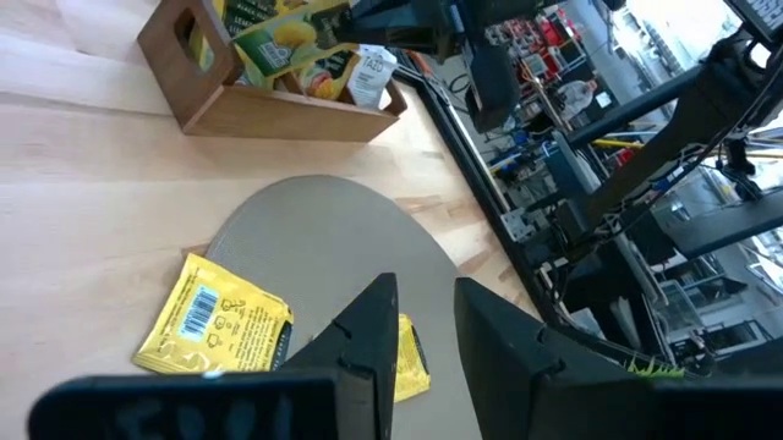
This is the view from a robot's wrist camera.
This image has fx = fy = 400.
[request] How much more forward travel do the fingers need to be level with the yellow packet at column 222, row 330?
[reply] roughly 8.1 cm
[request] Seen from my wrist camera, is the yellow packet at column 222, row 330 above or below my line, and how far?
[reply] 7.0 cm down
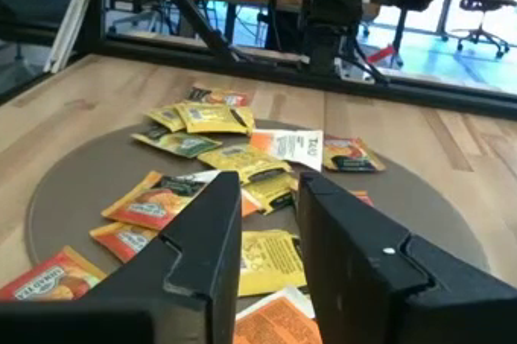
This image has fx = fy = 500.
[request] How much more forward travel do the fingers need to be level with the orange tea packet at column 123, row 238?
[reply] roughly 21.3 cm
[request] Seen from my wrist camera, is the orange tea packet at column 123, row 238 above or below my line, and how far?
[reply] 15.6 cm down
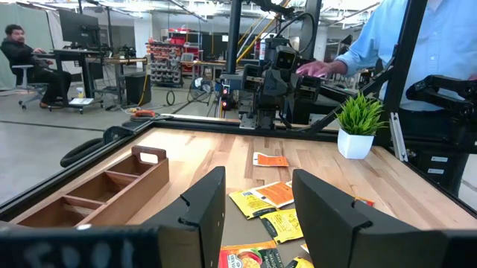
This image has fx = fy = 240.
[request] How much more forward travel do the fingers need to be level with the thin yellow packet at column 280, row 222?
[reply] roughly 18.1 cm
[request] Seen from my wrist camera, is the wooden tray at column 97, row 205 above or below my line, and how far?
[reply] 13.0 cm down
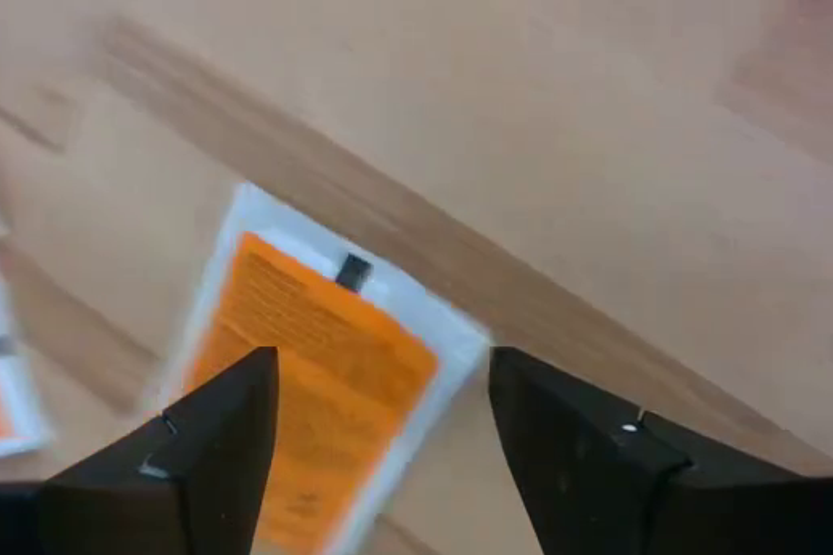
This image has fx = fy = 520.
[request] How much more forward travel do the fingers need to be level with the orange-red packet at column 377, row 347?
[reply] roughly 1.7 cm
